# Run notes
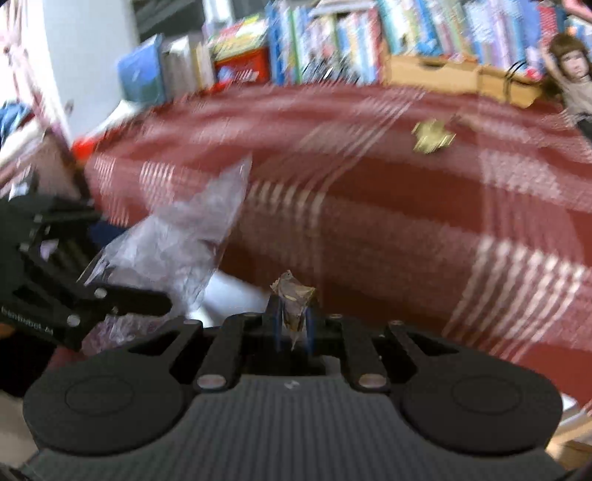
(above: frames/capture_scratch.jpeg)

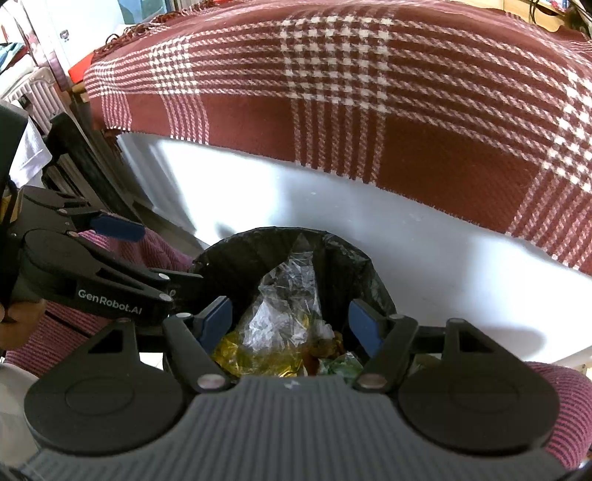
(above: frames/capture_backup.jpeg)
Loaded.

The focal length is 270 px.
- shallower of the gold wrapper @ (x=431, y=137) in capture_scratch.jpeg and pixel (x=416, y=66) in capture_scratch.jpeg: gold wrapper @ (x=431, y=137) in capture_scratch.jpeg
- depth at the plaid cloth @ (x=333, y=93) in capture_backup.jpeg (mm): 192
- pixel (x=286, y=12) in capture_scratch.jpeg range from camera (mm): 621
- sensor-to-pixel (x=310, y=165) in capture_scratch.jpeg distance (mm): 245
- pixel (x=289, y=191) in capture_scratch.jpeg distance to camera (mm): 220
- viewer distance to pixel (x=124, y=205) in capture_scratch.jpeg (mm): 422
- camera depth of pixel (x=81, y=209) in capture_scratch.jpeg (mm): 195
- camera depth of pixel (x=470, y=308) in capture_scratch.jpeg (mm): 163
